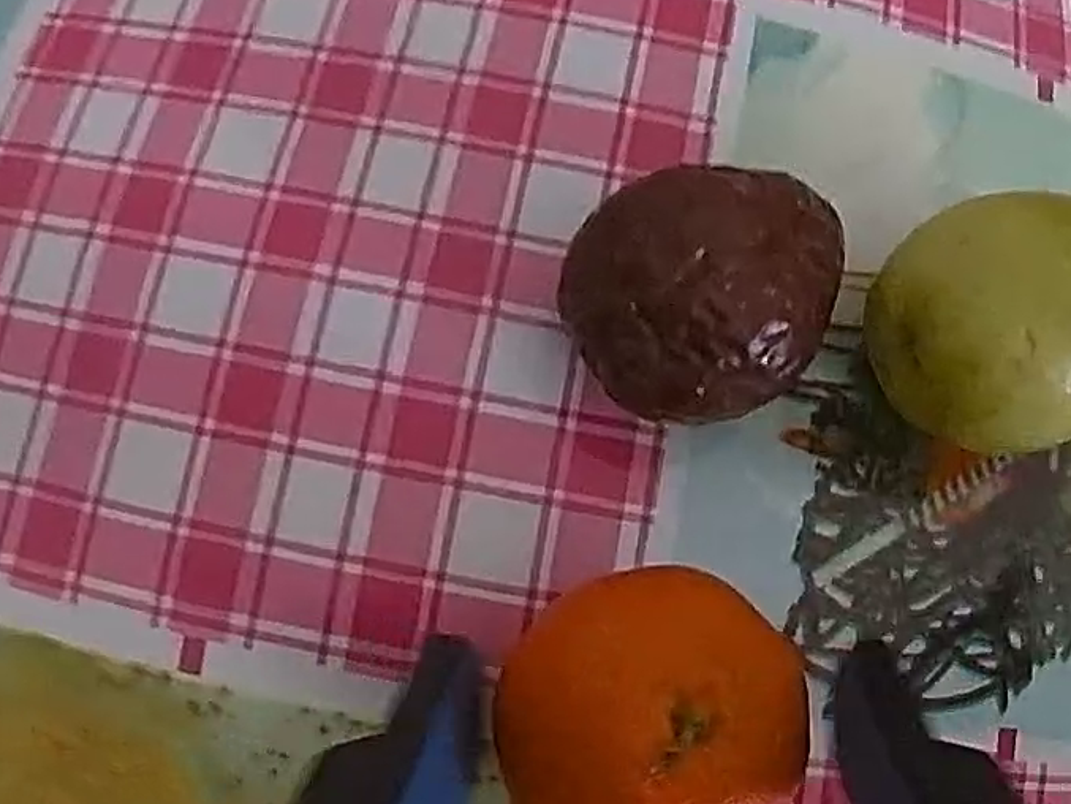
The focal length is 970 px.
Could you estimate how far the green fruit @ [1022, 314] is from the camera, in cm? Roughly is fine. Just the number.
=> 11
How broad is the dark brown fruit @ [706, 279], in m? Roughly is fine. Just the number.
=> 0.03
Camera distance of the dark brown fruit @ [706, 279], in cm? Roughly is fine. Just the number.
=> 11
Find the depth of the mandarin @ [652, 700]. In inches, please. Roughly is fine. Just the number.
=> 4
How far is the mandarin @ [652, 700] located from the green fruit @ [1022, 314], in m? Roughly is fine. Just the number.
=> 0.06
